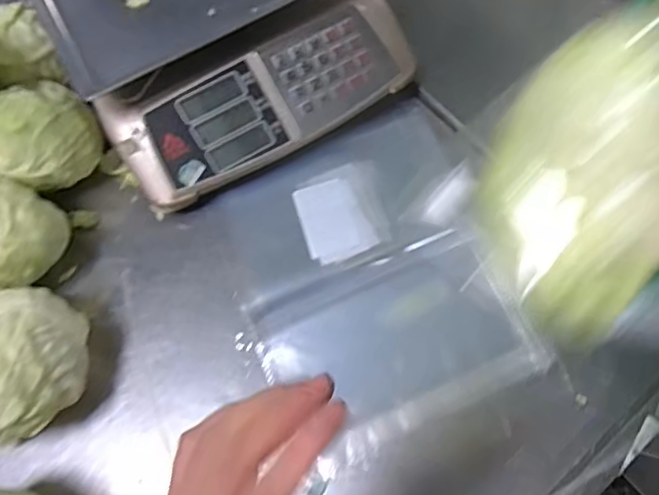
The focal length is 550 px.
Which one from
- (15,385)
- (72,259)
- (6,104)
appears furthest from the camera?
(72,259)

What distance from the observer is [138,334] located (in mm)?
608

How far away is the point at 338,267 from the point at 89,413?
0.950 ft

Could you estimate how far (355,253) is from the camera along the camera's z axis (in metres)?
0.597

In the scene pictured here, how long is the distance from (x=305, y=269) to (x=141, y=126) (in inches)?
9.03

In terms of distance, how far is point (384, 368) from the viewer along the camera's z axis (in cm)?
56.5

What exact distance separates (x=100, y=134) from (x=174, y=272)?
0.180m

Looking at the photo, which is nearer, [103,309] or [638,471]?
[103,309]

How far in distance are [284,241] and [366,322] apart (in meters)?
0.127

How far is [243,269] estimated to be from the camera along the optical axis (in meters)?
0.614

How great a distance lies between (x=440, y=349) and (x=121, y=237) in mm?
379

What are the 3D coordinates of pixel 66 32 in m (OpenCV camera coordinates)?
(-0.275, -0.228, 0.618)

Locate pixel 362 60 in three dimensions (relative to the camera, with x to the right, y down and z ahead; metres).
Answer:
(0.040, -0.215, 0.631)

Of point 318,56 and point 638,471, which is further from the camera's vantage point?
point 638,471

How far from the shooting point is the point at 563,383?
20.77 inches

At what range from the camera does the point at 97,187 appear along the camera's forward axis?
2.223 feet

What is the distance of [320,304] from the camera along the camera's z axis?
0.591m

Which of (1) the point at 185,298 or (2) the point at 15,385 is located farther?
(1) the point at 185,298

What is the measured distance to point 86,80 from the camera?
58.3 cm

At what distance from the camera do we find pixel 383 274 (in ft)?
1.927

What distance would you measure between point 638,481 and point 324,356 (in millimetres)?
948

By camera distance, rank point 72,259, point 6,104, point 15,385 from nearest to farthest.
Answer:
1. point 15,385
2. point 6,104
3. point 72,259

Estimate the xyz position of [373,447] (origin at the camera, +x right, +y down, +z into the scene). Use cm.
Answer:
(4.3, 19.0, 53.1)
